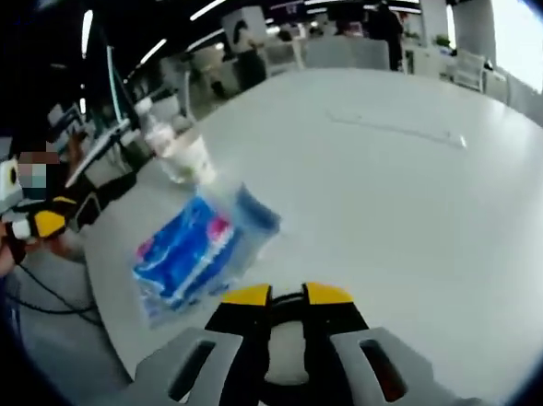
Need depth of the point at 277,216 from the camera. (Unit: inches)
That's 7.6 inches.
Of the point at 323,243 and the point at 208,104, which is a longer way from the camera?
The point at 208,104, I'd say.
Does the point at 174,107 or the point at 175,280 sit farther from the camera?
That would be the point at 174,107.
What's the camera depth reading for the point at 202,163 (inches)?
About 11.4 inches.
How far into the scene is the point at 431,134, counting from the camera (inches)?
It's roughly 10.1 inches from the lens.
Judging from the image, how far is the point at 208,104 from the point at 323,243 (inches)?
159.0 inches
